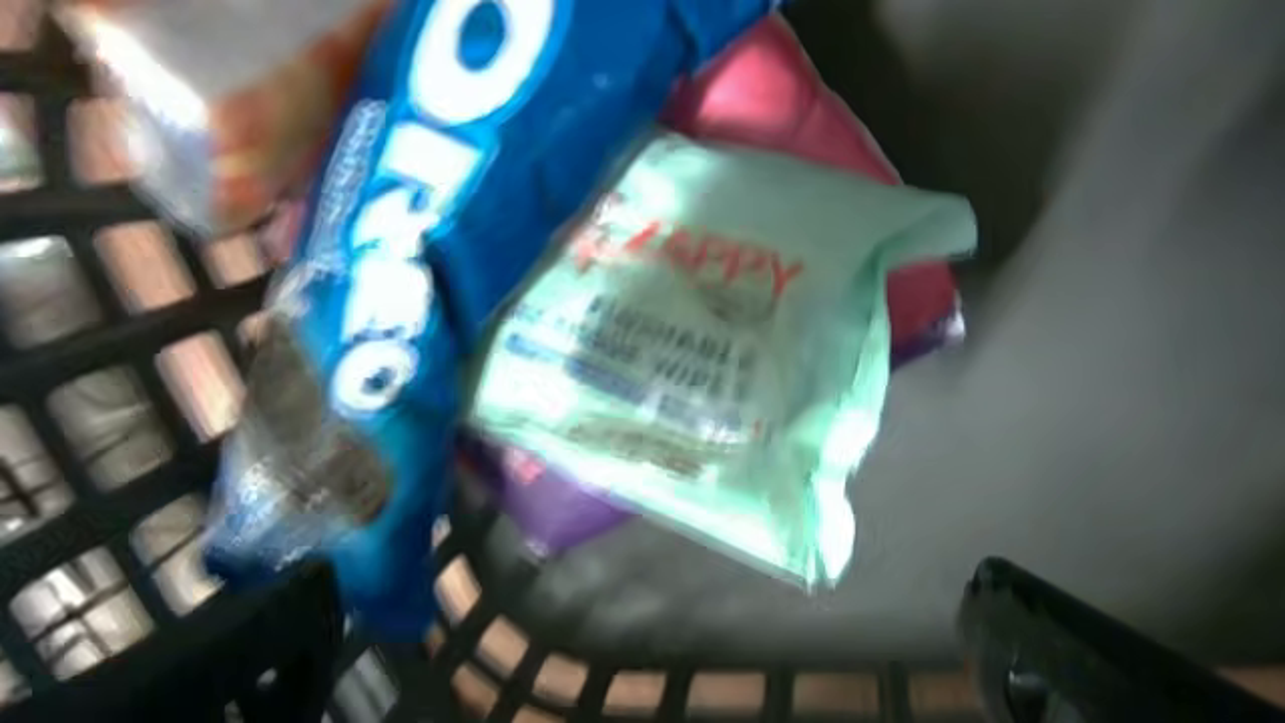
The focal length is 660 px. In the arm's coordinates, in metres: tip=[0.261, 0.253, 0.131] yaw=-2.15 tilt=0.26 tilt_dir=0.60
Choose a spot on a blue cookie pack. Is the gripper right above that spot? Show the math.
Blue cookie pack: at (402, 302)
Going straight down, the gripper lands at: (676, 502)
Gap right in the picture ≈ -0.046 m
Gap up in the picture ≈ 0.037 m
Picture right, in the arm's axes = (cos(yaw), sin(yaw)) = (cos(-2.15), sin(-2.15)) = (-0.547, -0.837)
Picture up, in the arm's axes = (-sin(yaw), cos(yaw)) = (0.837, -0.547)
Move = gap right * picture right + gap up * picture up = -0.046 * (-0.547, -0.837) + 0.037 * (0.837, -0.547) = (0.056, 0.018) m
New position = tip + move = (0.261, 0.253) + (0.056, 0.018) = (0.317, 0.271) m
Length of the move = sqrt(0.056^2 + 0.018^2) = 0.059 m
Lined up (within 0.02 m)? 0.059 >= 0.02, so no
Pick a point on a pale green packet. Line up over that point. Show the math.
Pale green packet: at (725, 362)
Going straight down, the gripper lands at: (676, 502)
Gap right in the picture ≈ 0.006 m
Gap up in the picture ≈ 0.027 m
Picture right, in the arm's axes = (cos(yaw), sin(yaw)) = (cos(-2.15), sin(-2.15)) = (-0.547, -0.837)
Picture up, in the arm's axes = (-sin(yaw), cos(yaw)) = (0.837, -0.547)
Move = gap right * picture right + gap up * picture up = 0.006 * (-0.547, -0.837) + 0.027 * (0.837, -0.547) = (0.019, -0.020) m
New position = tip + move = (0.261, 0.253) + (0.019, -0.020) = (0.280, 0.233) m
Length of the move = sqrt(0.019^2 + (-0.020)^2) = 0.028 m
Lined up before the move (within 0.02 m)? 0.028 >= 0.02, so no
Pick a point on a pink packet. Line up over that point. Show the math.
Pink packet: at (776, 105)
Going straight down, the gripper lands at: (676, 502)
Gap right in the picture ≈ 0.011 m
Gap up in the picture ≈ 0.068 m
Picture right, in the arm's axes = (cos(yaw), sin(yaw)) = (cos(-2.15), sin(-2.15)) = (-0.547, -0.837)
Picture up, in the arm's axes = (-sin(yaw), cos(yaw)) = (0.837, -0.547)
Move = gap right * picture right + gap up * picture up = 0.011 * (-0.547, -0.837) + 0.068 * (0.837, -0.547) = (0.051, -0.046) m
New position = tip + move = (0.261, 0.253) + (0.051, -0.046) = (0.312, 0.207) m
Length of the move = sqrt(0.051^2 + (-0.046)^2) = 0.069 m
Lined up before the move (within 0.02 m)? 0.069 >= 0.02, so no
